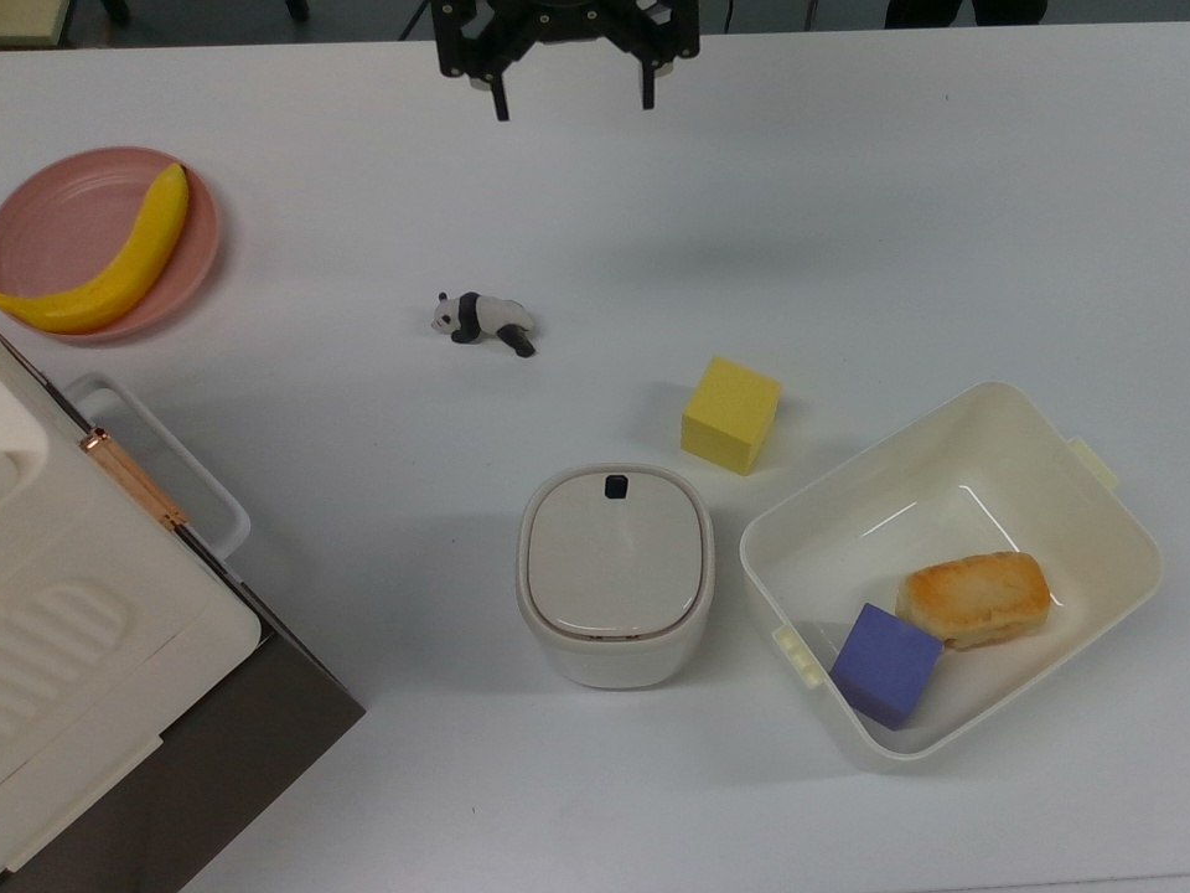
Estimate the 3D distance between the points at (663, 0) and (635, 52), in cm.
3.9
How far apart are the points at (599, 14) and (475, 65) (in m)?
0.087
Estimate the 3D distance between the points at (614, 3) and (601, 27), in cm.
1.5
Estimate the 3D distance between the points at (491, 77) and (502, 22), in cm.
3.1
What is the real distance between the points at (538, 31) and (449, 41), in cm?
5.0
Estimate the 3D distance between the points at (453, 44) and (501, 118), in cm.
7.0
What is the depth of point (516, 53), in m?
0.613
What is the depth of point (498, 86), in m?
0.643
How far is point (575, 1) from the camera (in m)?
0.555
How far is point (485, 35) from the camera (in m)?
0.630
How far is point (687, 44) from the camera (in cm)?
62.9
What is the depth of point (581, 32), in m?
0.611
